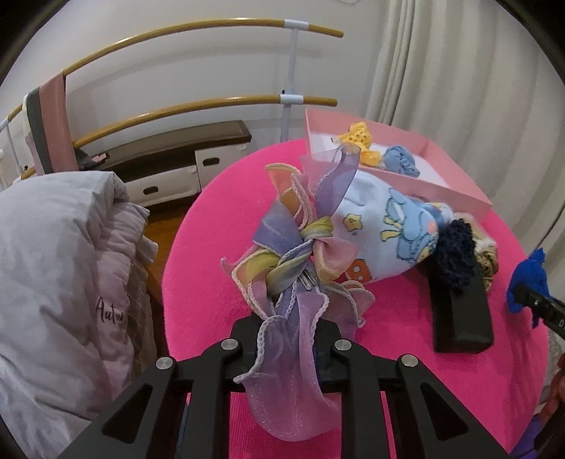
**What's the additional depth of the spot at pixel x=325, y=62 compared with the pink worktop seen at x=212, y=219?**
1.112 m

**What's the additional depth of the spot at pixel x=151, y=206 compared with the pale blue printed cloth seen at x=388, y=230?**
1.231 m

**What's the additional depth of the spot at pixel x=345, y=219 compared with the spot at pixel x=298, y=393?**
0.076 m

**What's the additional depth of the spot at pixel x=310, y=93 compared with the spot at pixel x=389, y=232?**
1.386 m

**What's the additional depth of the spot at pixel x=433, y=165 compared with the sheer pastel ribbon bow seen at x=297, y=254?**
0.321 m

